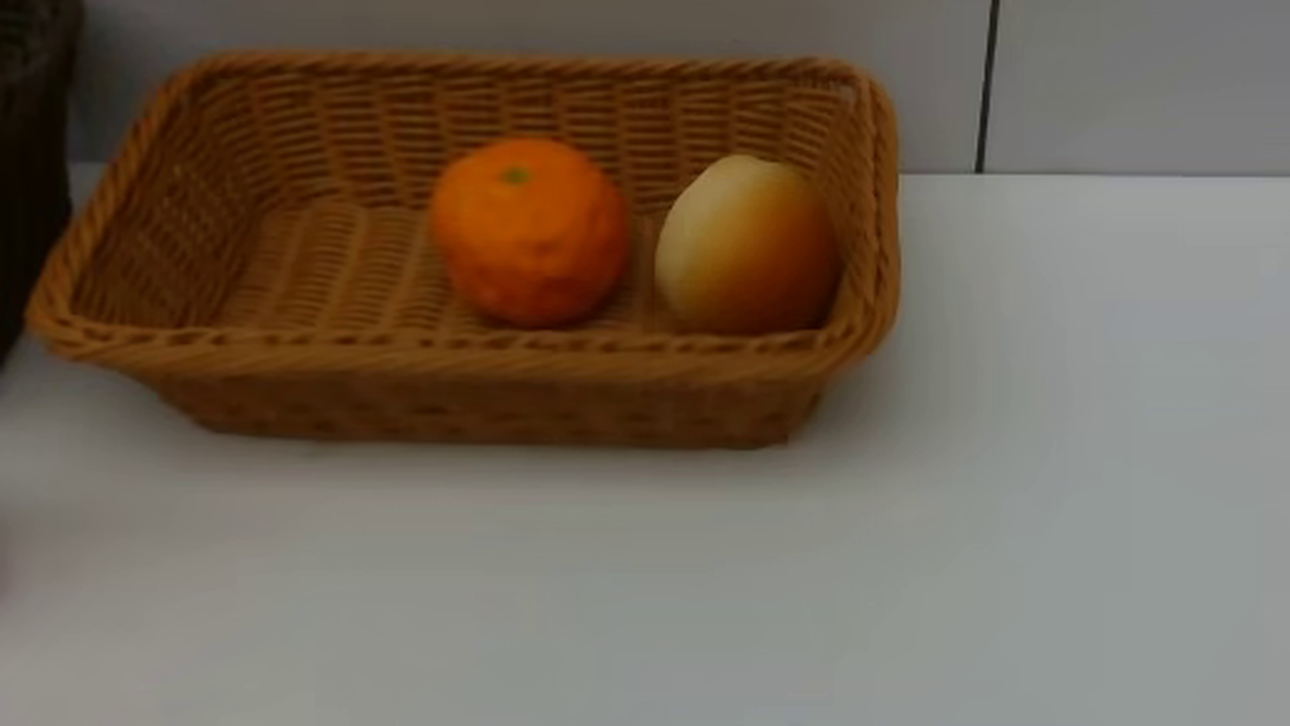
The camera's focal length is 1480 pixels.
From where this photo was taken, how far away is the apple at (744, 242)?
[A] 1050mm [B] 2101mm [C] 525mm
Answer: C
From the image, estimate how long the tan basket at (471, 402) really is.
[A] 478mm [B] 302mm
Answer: B
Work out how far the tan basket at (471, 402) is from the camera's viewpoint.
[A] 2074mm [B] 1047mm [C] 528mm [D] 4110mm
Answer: C
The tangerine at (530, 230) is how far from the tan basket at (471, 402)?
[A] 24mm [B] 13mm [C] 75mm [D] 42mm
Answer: C
